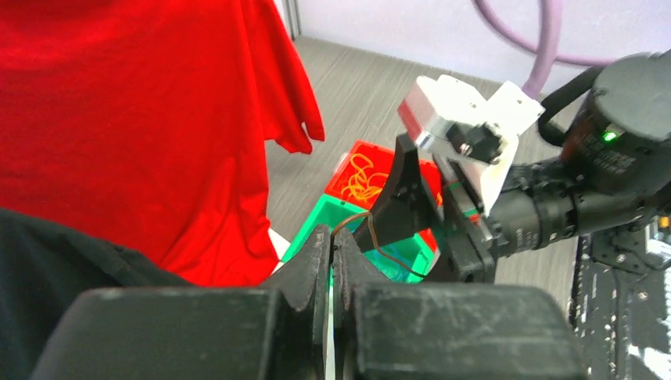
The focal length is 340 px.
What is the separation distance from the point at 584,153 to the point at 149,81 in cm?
38.4

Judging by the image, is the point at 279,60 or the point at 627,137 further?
the point at 279,60

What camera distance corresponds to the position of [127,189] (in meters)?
0.411

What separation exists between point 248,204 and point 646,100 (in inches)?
17.57

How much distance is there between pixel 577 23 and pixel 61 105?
80.5 centimetres

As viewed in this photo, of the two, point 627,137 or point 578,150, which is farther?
point 578,150

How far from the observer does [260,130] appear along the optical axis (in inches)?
17.49

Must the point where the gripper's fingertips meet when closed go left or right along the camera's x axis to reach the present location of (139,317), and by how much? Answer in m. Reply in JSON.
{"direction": "left", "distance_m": 0.017}

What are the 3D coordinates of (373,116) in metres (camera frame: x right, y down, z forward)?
(0.079, -0.157, 0.712)

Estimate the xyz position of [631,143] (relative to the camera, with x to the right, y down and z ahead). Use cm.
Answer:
(14.2, -2.3, 16.2)

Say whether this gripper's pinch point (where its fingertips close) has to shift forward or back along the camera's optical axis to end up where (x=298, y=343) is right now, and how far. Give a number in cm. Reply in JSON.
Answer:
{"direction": "back", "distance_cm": 9.7}

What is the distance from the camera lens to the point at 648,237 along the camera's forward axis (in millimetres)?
520

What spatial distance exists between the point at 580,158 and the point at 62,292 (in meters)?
0.320

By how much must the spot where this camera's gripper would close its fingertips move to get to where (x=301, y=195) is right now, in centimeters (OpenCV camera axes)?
(-5.6, -1.3, 45.7)

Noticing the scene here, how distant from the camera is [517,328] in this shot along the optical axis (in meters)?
0.032

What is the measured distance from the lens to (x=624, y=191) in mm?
193

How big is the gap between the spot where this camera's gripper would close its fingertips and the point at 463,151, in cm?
7.6

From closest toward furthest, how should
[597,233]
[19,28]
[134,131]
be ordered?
[19,28] < [134,131] < [597,233]

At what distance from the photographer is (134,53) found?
0.330 m

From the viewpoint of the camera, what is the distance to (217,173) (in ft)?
1.622

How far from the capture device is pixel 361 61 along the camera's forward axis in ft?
2.712

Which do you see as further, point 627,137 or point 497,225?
point 497,225

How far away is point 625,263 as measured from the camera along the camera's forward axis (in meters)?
0.492

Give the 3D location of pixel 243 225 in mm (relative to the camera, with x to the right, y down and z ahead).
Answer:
(-141, 51, 524)

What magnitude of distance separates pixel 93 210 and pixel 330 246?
39.7 cm

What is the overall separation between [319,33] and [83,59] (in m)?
0.679

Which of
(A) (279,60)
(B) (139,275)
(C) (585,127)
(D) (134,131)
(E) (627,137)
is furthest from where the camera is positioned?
(A) (279,60)
